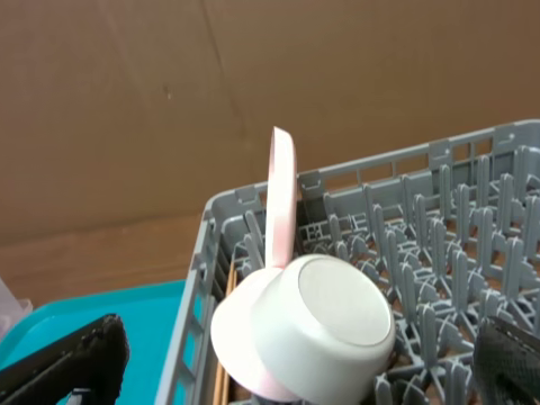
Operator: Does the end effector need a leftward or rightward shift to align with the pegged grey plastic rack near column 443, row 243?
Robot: right
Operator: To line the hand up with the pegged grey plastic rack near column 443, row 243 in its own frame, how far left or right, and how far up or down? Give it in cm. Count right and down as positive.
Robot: [15.4, 13.5]
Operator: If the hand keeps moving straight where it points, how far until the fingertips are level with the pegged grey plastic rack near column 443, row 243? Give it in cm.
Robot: 26.9
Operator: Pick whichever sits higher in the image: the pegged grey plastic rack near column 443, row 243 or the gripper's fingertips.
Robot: the pegged grey plastic rack near column 443, row 243
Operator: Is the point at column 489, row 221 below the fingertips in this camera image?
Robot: no
